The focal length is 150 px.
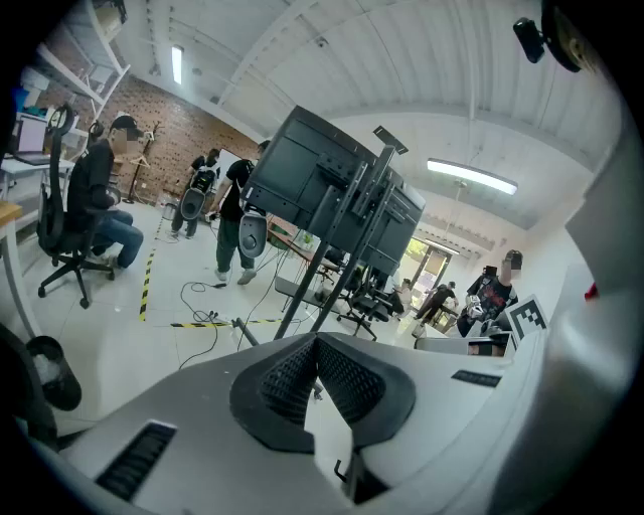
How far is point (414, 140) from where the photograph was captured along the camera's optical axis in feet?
6.038

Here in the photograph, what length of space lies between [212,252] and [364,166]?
2456mm

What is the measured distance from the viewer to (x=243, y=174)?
1.296 m

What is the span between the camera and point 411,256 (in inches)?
185.37

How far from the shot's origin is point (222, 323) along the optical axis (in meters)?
1.110

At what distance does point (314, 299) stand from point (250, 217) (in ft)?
3.393

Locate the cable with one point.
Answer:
(199, 318)

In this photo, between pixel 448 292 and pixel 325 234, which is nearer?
pixel 325 234

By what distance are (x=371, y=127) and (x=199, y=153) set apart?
11.338 feet

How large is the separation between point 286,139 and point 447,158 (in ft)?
8.527

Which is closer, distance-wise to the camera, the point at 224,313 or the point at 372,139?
the point at 224,313

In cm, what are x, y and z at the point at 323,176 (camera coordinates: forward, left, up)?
(84.9, -2.6, 45.9)

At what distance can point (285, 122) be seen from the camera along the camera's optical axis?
733mm

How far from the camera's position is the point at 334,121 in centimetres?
200.9

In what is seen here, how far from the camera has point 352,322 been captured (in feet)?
7.738

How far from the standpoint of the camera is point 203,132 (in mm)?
2217

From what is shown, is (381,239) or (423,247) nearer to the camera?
(381,239)

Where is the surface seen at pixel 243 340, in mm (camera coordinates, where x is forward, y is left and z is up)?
(1059, 619, -713)
